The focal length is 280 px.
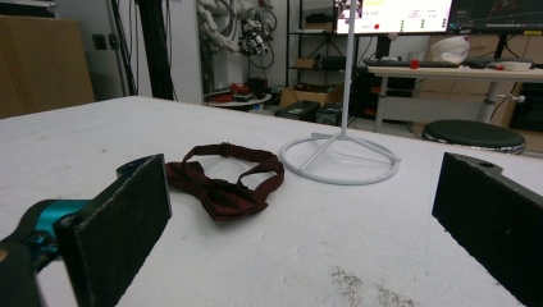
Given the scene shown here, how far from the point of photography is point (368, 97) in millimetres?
2552

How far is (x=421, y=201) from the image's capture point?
24.2 centimetres

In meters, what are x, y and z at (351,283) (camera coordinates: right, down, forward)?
(0.047, 0.077, 0.162)

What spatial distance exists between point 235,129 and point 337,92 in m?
2.484

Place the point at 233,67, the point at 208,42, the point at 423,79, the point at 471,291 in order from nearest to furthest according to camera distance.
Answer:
the point at 471,291
the point at 423,79
the point at 208,42
the point at 233,67

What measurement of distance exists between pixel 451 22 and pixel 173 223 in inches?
70.71

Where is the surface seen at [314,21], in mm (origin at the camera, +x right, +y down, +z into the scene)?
(479, -1469, 3086)

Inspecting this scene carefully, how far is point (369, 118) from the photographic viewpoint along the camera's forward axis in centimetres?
260.4

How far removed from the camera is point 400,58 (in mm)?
1580

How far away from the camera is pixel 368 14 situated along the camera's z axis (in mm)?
1571

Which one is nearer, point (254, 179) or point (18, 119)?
point (254, 179)

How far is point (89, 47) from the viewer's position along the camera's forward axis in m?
2.092

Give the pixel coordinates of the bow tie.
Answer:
(220,179)

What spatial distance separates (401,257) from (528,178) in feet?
0.669

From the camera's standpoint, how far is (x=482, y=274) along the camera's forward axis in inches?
6.61

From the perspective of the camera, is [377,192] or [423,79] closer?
[377,192]

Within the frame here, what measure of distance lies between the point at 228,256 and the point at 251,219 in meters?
0.042

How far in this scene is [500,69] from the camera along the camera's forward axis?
127.8 centimetres
